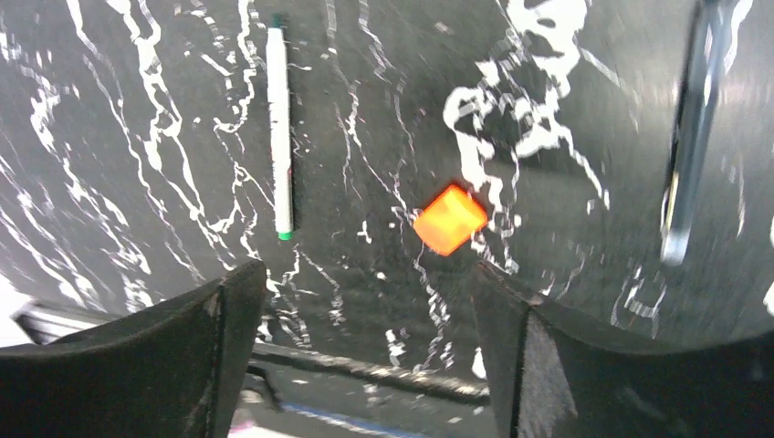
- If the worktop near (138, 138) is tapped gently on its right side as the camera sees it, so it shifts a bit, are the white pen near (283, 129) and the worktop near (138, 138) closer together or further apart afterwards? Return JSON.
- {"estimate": "further apart"}
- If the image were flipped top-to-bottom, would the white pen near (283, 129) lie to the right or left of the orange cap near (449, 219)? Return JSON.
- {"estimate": "left"}
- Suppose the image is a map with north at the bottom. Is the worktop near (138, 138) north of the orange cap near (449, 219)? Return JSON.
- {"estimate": "no"}
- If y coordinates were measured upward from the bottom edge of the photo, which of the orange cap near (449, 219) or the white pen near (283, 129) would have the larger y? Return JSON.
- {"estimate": "the white pen"}
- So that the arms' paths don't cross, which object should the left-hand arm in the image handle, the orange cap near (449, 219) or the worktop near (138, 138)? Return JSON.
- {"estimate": "the worktop"}
